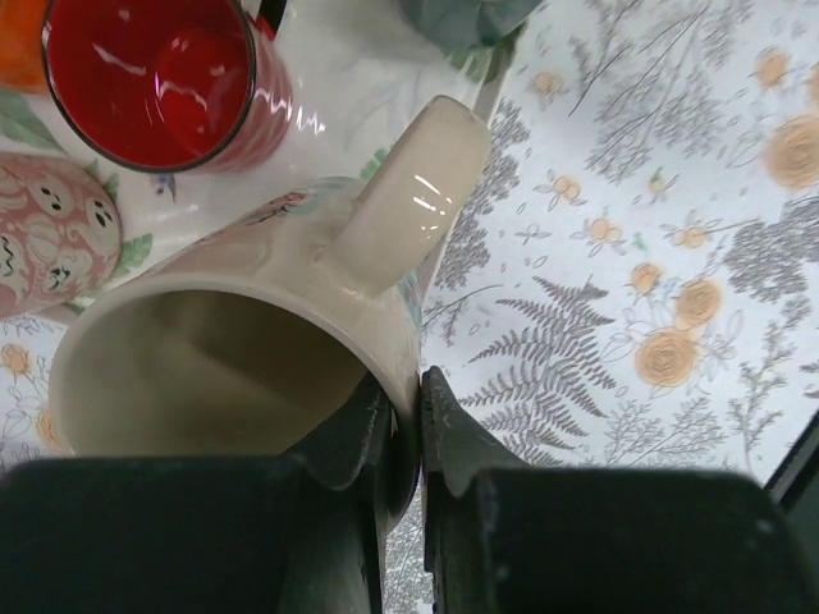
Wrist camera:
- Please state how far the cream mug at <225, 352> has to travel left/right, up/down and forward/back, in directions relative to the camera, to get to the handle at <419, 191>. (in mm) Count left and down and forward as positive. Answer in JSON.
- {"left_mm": -68, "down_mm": -40, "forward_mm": -72}
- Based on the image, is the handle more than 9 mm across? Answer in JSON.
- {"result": true}
